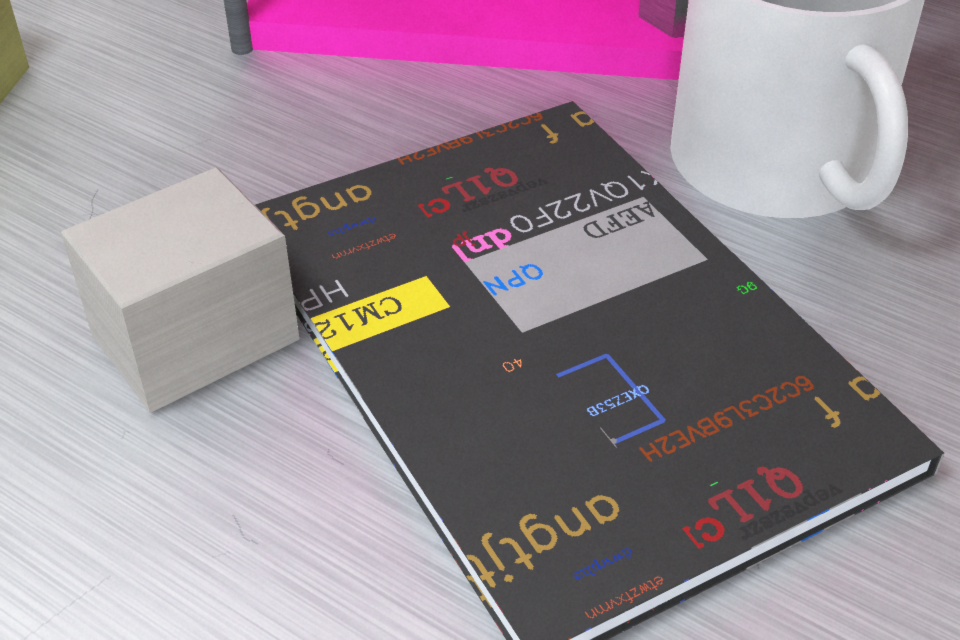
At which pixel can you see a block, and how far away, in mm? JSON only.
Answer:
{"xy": [183, 286], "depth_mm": 402}

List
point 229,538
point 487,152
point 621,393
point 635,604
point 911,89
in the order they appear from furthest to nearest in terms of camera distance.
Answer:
point 911,89 > point 487,152 > point 621,393 > point 229,538 > point 635,604

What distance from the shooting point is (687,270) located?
18.11 inches

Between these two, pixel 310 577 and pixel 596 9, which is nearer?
pixel 310 577

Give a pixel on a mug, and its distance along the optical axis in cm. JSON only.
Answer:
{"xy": [794, 103], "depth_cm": 46.3}

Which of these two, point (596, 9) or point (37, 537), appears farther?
point (596, 9)

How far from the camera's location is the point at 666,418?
1.342 feet

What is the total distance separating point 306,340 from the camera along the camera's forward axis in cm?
45.1

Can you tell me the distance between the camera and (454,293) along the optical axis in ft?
1.481

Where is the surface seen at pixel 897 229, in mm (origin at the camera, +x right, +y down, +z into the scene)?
(162, -35, 494)

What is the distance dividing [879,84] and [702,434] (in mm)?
137

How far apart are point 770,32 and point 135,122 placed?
270mm

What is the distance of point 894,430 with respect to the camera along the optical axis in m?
0.405

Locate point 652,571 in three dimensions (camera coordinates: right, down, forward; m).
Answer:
(0.050, 0.073, 0.367)

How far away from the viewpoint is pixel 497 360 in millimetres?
428

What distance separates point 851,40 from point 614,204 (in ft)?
0.342

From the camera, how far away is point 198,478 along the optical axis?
1.332 ft

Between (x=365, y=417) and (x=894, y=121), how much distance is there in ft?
0.673

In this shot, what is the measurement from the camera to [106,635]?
0.365 meters
